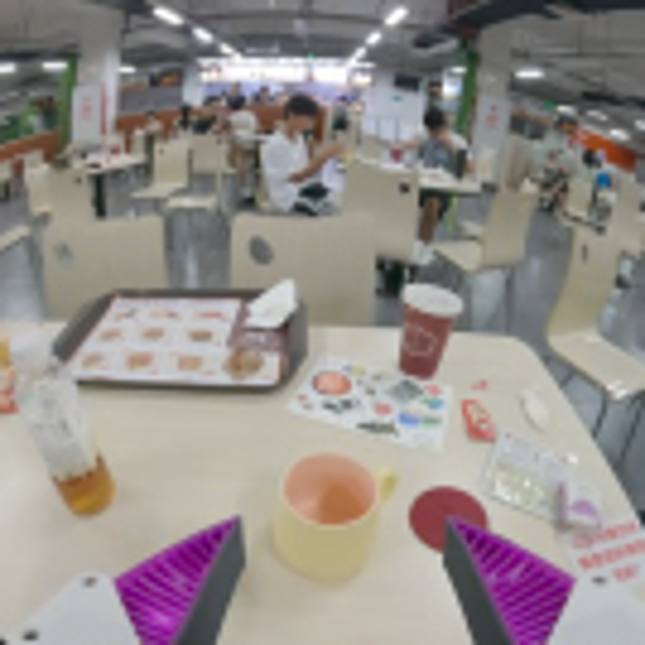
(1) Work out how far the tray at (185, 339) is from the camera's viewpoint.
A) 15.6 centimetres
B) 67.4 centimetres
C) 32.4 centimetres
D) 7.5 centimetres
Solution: B)
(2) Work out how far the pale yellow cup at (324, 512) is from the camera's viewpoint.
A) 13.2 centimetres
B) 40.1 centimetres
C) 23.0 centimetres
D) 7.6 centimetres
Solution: B)
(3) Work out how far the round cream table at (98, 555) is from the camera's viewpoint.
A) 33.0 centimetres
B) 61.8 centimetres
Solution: A)
